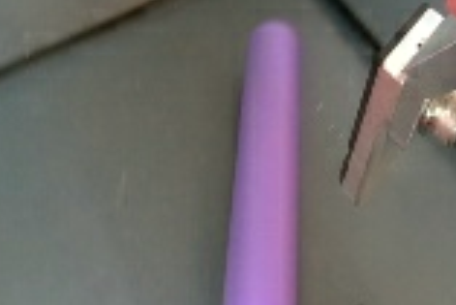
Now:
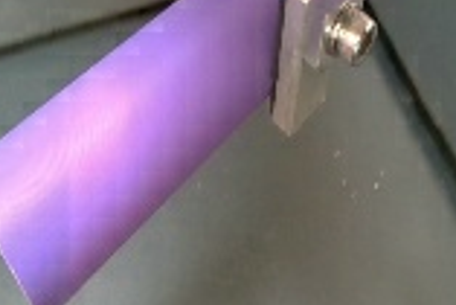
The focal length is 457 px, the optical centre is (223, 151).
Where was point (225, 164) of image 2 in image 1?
[222, 136]
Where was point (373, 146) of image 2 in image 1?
[347, 95]
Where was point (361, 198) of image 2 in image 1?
[347, 138]
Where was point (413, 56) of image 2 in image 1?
[367, 14]
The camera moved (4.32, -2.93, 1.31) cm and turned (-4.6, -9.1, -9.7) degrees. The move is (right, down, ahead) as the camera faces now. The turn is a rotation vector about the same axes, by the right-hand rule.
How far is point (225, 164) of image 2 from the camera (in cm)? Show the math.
Match in image 1: (222, 136)
Lens distortion: small
Corrected for the turn = (222, 136) rotated by (4.6, 9.1, 9.7) degrees = (301, 105)
Disparity in x = 301 - 225 = 76 px
Pixels from centre = 301 - 223 = 78 px
Depth = (focal length * move right - pixels from centre * move ahead) / disparity = (457 * 4.32 - 78 * 1.31) / 76 = (1974.24 - 102.18) / 76 = 1872.06 / 76 = 24.6 cm
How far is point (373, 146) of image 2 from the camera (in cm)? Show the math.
Match in image 1: (347, 95)
Lens distortion: small, but non-square pixels can throw off triangulation
Depth ≈ 25.2 cm
